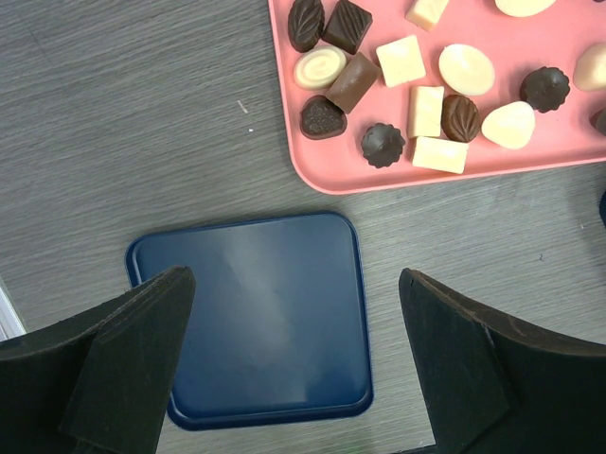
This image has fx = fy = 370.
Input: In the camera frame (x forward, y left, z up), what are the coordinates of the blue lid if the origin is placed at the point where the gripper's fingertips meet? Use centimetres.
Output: (17.1, 2.0, -8.8)
